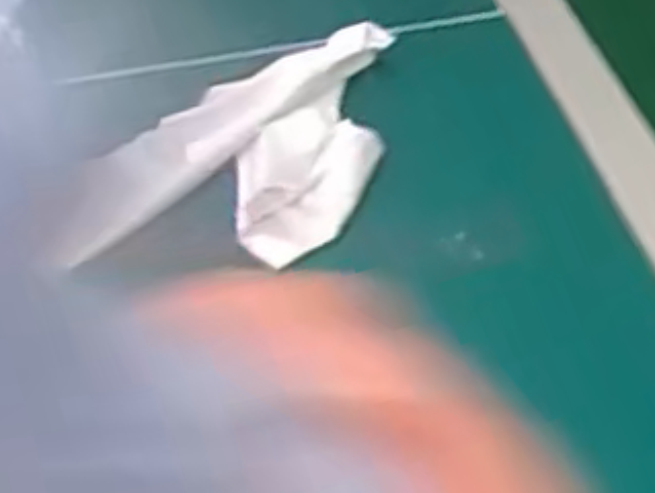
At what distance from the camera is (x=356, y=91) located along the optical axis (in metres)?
0.740

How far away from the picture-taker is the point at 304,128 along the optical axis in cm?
71.5

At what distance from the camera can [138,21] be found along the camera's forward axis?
1.032 meters

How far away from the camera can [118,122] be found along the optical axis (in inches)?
35.63

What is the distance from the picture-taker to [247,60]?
787 millimetres

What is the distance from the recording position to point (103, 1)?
3.294ft

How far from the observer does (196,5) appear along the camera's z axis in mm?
1038

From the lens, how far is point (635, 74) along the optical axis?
5.572ft

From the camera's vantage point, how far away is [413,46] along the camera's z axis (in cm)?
76.8
